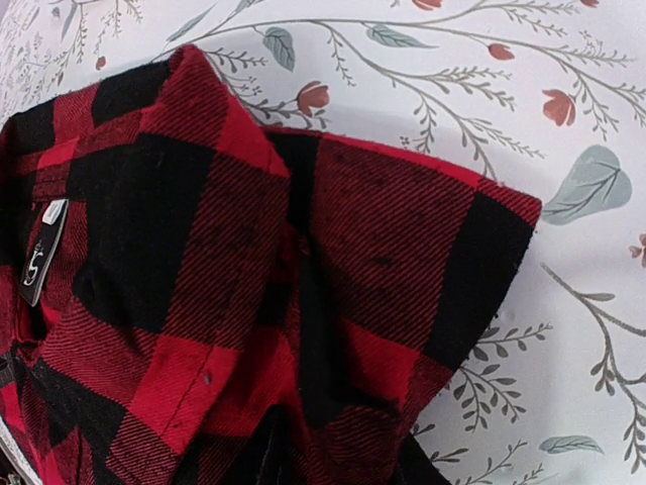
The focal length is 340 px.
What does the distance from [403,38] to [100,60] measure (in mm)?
171

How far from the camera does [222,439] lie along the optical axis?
0.087 metres

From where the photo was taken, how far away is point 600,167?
7.5cm

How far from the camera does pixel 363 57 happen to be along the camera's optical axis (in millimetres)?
100

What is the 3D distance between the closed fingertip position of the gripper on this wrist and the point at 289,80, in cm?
10.9

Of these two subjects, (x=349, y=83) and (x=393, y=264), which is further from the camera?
(x=349, y=83)

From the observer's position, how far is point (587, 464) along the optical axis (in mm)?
72

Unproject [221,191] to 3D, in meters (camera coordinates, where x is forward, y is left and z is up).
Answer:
(0.069, 0.022, 0.010)

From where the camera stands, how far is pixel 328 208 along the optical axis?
0.081m

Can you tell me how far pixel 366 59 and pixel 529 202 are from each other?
0.221 feet

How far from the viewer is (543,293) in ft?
0.268

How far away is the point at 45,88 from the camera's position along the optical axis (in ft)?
0.588

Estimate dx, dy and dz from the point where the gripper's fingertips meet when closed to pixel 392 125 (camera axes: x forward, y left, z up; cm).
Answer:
(0.3, -1.9, 8.6)

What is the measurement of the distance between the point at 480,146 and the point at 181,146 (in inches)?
3.05

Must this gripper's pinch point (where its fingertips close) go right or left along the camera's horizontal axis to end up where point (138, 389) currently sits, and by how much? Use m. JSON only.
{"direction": "left", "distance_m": 0.051}

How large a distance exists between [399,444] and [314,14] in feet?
0.437

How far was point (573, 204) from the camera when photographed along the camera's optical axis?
7.9cm

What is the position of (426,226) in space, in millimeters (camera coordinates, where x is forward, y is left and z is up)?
(72, -22, 3)

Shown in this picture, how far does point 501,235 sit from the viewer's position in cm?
6.9

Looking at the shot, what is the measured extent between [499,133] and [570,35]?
1.81 inches

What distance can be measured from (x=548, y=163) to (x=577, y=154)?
0.010 metres

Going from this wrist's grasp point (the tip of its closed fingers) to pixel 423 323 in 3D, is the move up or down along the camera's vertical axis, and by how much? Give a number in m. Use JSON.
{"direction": "up", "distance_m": 0.034}

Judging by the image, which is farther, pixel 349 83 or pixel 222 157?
pixel 349 83

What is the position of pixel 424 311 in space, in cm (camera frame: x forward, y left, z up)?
(7.4, -2.2, -1.6)
